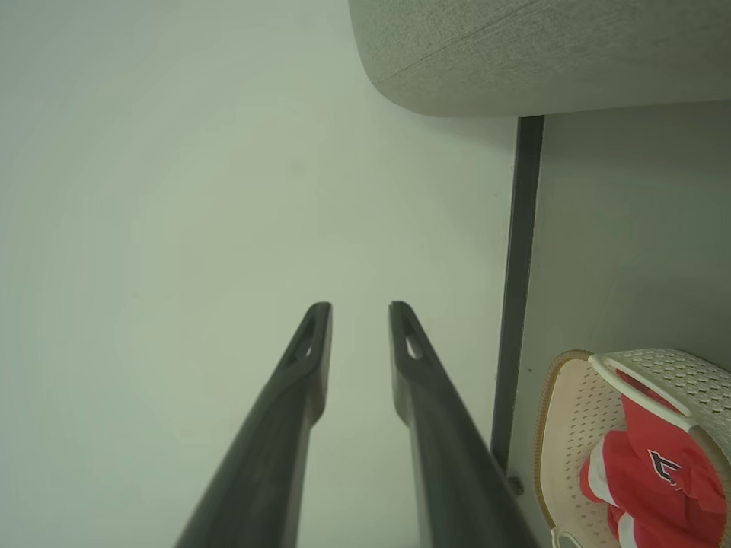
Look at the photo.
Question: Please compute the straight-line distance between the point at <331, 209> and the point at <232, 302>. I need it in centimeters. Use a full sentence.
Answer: As the crow flies, the point at <331, 209> to the point at <232, 302> is 21.7 cm.

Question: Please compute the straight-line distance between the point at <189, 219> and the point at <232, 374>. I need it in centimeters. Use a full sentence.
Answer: The estimated distance from the point at <232, 374> to the point at <189, 219> is 27.0 cm.

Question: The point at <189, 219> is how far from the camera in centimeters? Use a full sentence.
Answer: The point at <189, 219> has a depth from the camera of 54.6 cm.

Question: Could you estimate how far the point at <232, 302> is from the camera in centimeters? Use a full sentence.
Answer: The distance from the camera to the point at <232, 302> is 59.6 cm.

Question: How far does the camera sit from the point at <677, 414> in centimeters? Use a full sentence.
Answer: The point at <677, 414> has a depth from the camera of 30.4 cm.

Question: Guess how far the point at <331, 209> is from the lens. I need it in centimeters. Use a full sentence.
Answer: From the lens, the point at <331, 209> is about 58.6 cm away.

